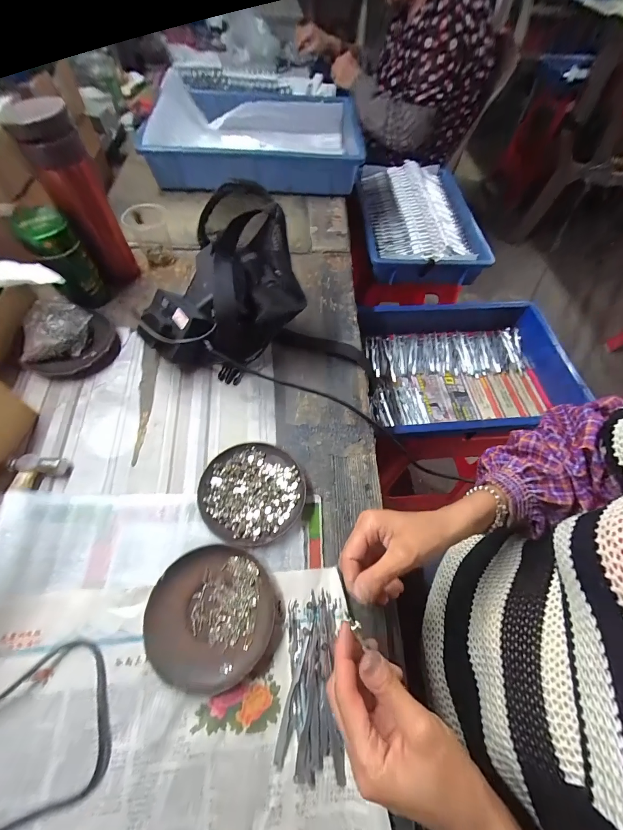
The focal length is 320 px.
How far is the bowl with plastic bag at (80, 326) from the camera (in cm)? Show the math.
Opposite edges: (23, 340), (120, 340)
True size ≈ 13.3 cm
Size in pixels = 120 − 23 = 97 px
Depth = focal length × true size / size in pixels = 320 × 13.3 / 97 = 43.9 cm
